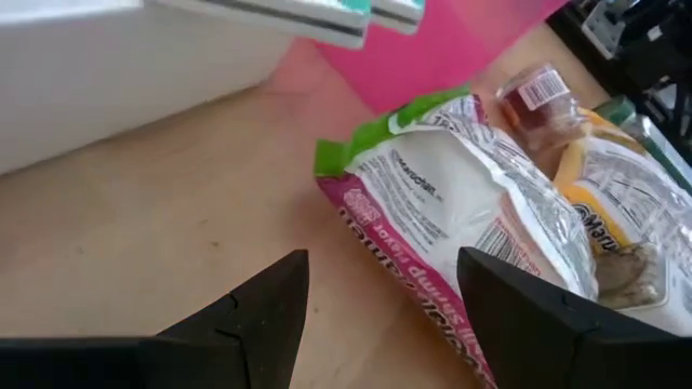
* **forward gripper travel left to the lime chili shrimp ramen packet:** 2.4 centimetres
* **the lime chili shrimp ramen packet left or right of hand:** right
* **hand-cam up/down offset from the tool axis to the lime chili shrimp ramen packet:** 1.5 centimetres up
